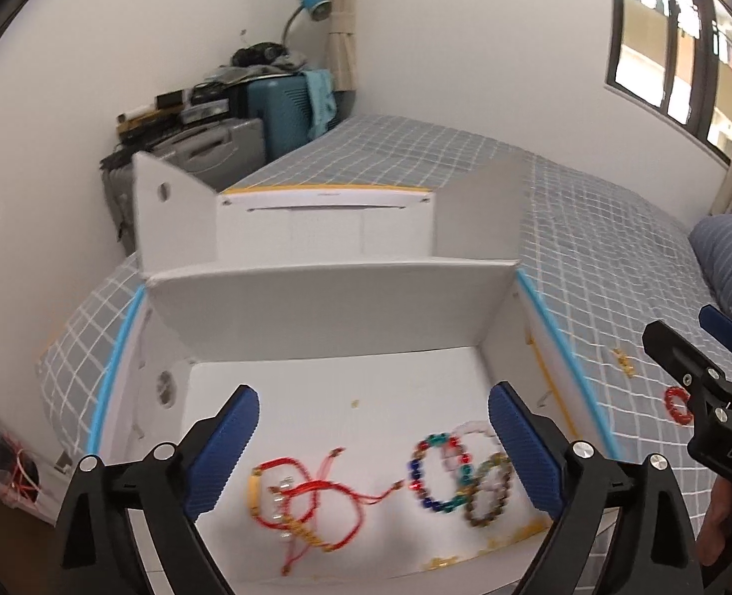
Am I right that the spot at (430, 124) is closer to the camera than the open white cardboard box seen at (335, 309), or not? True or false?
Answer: False
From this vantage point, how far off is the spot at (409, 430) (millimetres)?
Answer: The spot at (409, 430) sits about 262 millimetres away.
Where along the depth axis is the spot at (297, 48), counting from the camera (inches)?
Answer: It's roughly 37.4 inches from the lens.
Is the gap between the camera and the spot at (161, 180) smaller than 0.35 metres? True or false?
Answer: True
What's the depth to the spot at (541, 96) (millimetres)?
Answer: Depth: 809 millimetres.
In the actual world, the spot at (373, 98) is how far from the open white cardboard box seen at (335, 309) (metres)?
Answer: That's roughly 1.170 metres.
